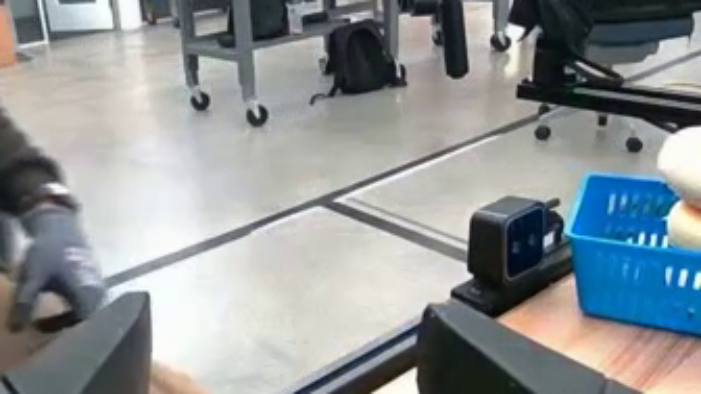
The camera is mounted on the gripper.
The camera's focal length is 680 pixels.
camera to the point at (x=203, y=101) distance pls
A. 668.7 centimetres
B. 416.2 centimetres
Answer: B.
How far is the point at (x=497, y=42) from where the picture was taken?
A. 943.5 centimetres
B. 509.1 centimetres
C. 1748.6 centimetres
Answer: B.
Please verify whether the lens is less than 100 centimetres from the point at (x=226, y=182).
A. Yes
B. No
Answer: B.
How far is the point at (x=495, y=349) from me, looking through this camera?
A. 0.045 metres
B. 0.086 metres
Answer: B.
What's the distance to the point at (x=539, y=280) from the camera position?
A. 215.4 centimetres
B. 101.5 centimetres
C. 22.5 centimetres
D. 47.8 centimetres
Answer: D.
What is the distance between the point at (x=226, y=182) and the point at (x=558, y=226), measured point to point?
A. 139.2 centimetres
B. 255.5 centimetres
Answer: B.
